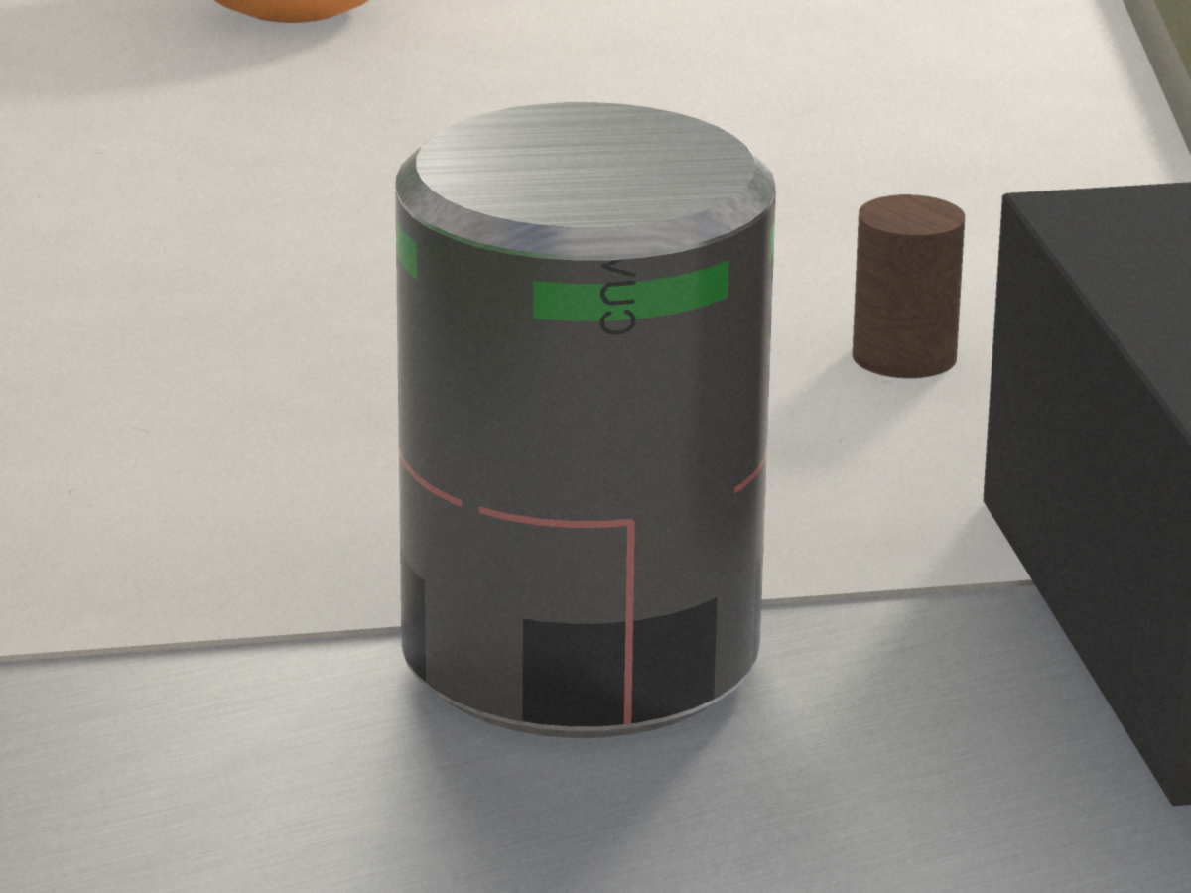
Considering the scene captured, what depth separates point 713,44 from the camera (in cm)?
110.7

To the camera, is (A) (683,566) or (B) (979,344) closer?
(A) (683,566)

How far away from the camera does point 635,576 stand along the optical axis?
0.721m

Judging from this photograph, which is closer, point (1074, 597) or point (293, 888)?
point (293, 888)

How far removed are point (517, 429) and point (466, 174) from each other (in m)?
0.051

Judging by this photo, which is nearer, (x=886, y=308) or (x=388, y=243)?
(x=886, y=308)

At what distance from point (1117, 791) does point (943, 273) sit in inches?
7.61

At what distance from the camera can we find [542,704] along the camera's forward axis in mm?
733

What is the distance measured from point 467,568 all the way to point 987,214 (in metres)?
0.304

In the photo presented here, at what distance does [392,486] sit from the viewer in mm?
840

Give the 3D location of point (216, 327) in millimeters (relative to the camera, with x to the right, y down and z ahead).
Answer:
(-93, -29, 918)

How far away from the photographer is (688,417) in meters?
0.711

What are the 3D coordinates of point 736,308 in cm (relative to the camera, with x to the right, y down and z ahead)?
(2.7, -2.6, 71.1)

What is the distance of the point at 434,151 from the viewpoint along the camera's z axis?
0.726m

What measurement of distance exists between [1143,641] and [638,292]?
0.408 feet

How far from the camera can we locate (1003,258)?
2.641ft

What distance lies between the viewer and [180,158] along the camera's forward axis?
1020 millimetres

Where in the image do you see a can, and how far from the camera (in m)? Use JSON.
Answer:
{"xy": [583, 415], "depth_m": 0.705}
